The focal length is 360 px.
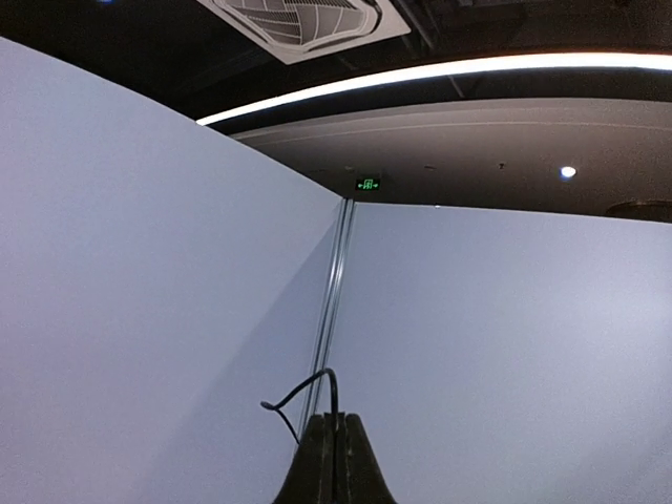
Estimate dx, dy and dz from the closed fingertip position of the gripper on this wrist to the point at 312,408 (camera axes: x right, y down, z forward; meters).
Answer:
(-0.057, 0.399, 0.835)

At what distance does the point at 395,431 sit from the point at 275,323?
39.9 centimetres

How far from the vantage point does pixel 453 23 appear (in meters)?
2.06

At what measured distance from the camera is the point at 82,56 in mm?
2641

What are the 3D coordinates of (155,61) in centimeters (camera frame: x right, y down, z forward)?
(-176.0, -184.7, 294.2)

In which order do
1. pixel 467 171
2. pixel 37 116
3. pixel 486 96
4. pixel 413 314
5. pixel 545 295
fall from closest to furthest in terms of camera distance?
pixel 37 116 → pixel 545 295 → pixel 413 314 → pixel 486 96 → pixel 467 171

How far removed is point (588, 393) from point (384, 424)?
49.2 cm

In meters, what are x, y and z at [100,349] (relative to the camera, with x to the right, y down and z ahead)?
(-0.383, 0.168, 0.489)

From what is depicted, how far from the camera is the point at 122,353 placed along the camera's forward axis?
524 millimetres

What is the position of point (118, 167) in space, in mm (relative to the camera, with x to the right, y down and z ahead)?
(-346, -128, 498)

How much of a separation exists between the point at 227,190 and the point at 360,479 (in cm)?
68.0

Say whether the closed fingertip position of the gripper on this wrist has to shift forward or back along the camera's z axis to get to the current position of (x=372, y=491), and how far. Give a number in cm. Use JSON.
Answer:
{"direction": "back", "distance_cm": 3.5}

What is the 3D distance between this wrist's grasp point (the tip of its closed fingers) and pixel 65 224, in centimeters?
53.6

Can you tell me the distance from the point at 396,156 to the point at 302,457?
3.57m

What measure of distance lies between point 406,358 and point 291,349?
0.943 ft

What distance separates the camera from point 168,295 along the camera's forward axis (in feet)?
1.96

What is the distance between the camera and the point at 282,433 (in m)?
0.87

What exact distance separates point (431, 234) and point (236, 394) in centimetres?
59.7

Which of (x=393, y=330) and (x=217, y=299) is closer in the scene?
(x=217, y=299)

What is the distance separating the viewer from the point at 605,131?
2045 millimetres

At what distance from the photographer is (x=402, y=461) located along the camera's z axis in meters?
0.77

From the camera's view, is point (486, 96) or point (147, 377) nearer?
point (147, 377)

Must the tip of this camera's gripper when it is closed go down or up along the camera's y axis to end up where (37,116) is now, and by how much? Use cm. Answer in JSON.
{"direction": "up", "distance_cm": 24.3}

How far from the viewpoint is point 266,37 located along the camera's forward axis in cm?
204.6

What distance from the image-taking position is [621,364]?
54.9 cm

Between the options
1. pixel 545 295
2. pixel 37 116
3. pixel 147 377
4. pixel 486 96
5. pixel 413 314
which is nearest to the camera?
pixel 37 116

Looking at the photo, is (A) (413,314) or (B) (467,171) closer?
(A) (413,314)
